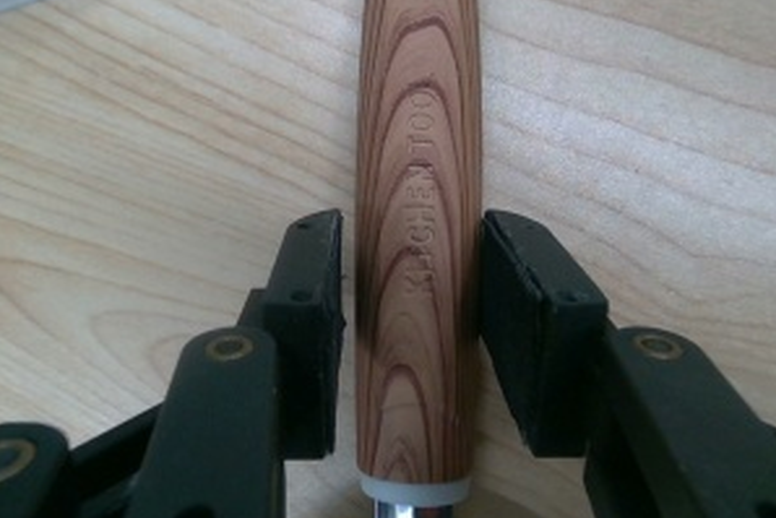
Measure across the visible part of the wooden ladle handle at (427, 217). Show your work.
Real size ≈ 2.0 cm
Endpoints: (355, 217), (477, 217)
Size in the image = 477 − 355 = 122 px
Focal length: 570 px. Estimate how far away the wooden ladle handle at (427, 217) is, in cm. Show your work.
Distance from the camera = focal length × real size / size in the image = 570 × 2.0 / 122 = 9.3 cm
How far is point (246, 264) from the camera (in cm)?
12.2
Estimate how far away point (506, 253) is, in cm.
8.3
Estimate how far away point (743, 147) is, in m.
0.11
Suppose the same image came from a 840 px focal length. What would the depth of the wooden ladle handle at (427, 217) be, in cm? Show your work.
Distance from the camera = focal length × real size / size in the image = 840 × 2.0 / 122 = 13.8 cm
